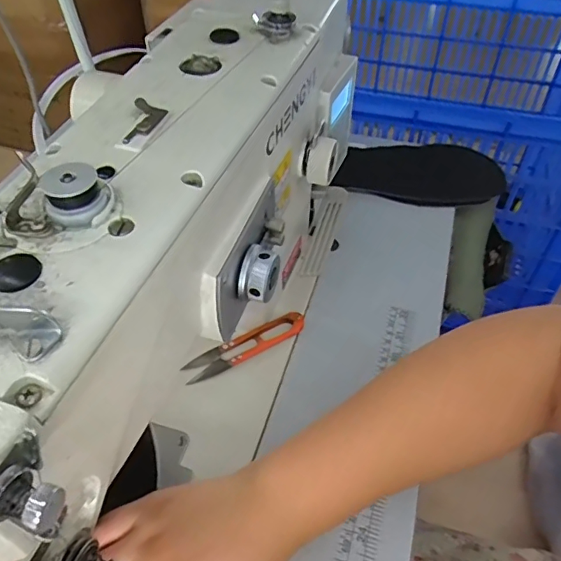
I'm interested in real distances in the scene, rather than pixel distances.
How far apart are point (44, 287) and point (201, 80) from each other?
0.179 meters

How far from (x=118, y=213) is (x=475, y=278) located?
43.5 cm

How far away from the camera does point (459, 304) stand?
0.516 meters

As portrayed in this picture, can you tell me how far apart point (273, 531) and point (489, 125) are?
21.77 inches

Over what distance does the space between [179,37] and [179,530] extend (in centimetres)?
32.2

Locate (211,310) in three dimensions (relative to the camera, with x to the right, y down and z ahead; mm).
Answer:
(-42, 18, 307)

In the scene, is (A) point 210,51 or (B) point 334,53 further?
(B) point 334,53

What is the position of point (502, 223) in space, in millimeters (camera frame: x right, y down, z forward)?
(325, -84, 745)

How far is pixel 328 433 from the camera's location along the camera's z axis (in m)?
0.310

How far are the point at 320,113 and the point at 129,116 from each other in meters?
0.191

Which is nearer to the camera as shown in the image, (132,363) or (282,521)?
(132,363)

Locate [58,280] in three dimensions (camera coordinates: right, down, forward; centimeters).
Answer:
(-9.3, 0.0, 21.2)

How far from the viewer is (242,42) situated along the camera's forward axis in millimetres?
358

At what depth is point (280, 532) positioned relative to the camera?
292mm

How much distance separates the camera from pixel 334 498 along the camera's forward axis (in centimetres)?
29.6

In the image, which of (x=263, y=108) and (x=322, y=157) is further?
(x=322, y=157)

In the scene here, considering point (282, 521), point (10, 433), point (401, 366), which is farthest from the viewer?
point (401, 366)

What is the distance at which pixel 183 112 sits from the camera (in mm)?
296

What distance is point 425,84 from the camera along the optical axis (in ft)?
3.381

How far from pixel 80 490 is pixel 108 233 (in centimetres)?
12.0

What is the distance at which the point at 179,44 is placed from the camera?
35.2 cm

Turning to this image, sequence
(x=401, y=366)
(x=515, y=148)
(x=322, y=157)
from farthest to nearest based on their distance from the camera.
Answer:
(x=515, y=148) → (x=322, y=157) → (x=401, y=366)

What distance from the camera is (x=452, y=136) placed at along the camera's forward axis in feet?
2.250
